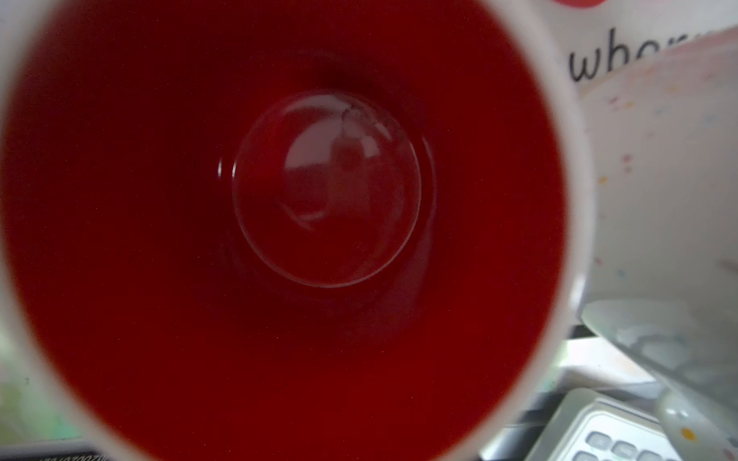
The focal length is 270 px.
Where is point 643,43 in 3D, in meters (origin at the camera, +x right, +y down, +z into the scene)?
(0.106, -0.068, 0.111)

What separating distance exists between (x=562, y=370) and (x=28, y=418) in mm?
284

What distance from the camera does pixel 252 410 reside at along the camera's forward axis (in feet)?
0.177

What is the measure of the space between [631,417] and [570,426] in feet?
0.091

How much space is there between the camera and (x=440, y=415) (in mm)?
45

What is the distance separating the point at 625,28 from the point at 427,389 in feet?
0.475

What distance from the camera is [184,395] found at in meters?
0.049

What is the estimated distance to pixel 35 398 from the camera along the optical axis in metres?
0.137

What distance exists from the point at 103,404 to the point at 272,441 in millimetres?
27

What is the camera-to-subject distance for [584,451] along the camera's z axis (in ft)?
0.459

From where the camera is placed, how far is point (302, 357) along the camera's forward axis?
6.8cm

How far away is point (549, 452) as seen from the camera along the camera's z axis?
14.4 cm

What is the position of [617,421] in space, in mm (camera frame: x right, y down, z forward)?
(114, 82, 137)

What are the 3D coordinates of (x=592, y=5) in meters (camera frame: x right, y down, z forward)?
(0.084, -0.080, 0.106)

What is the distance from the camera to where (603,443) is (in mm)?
138

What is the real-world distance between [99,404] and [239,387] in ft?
0.073

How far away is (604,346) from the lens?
0.148 meters
